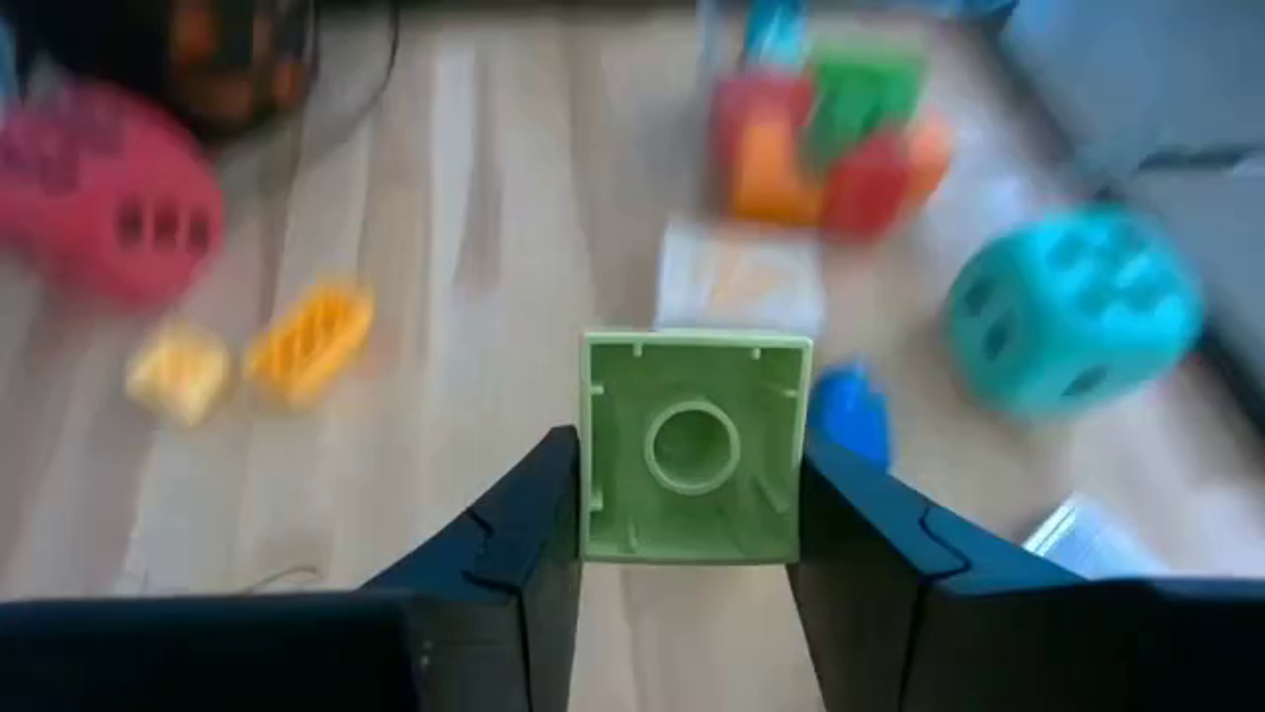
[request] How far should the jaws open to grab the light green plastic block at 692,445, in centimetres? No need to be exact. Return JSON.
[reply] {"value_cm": 3}
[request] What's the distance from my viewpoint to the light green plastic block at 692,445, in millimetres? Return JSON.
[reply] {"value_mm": 92}
